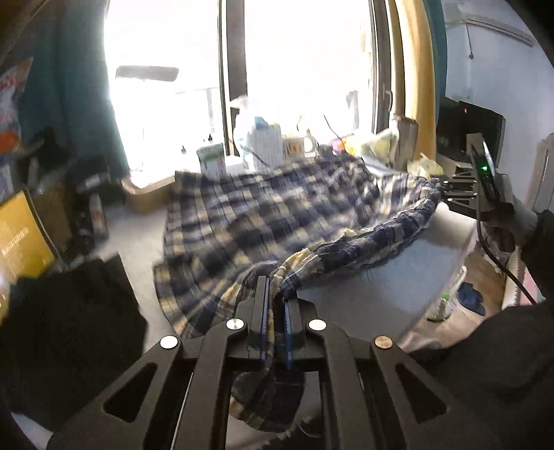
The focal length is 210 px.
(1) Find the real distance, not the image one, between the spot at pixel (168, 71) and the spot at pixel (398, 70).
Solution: approx 898 millimeters
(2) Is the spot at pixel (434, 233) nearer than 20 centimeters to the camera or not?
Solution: no
